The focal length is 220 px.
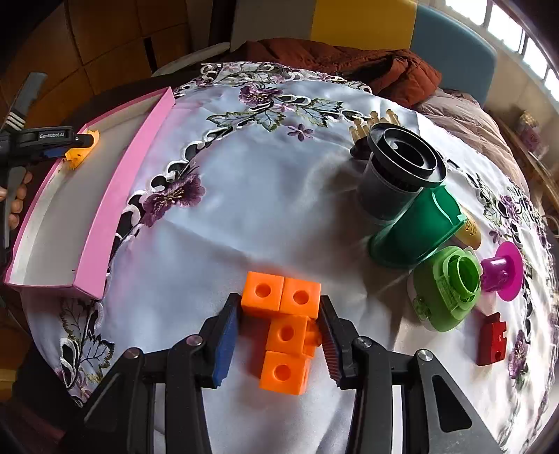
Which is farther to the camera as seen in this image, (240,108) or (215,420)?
(240,108)

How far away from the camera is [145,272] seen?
12.6 centimetres

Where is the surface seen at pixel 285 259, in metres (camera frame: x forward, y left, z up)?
(0.136, -0.005, -0.009)

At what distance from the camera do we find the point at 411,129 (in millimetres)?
229

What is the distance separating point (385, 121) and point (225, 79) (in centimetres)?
29.3

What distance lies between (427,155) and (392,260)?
0.078 meters

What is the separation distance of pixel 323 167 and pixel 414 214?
0.091 m

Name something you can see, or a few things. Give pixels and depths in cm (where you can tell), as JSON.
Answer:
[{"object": "embroidered cloth", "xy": [262, 175], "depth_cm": 16.9}, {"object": "magenta spool", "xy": [503, 272]}, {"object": "black funnel-topped cylinder", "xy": [402, 168], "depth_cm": 9.8}]

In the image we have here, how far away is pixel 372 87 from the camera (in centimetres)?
39.3

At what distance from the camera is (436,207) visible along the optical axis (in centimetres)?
9.9

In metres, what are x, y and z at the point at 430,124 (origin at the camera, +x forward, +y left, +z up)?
(0.253, -0.261, 0.205)

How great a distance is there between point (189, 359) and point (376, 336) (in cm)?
10.7

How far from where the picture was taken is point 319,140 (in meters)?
0.197

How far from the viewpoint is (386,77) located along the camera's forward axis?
0.365 m

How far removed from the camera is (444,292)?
96 millimetres

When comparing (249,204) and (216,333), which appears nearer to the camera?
(216,333)

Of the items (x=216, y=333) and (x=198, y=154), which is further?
(x=198, y=154)

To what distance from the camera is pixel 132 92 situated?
1.111ft
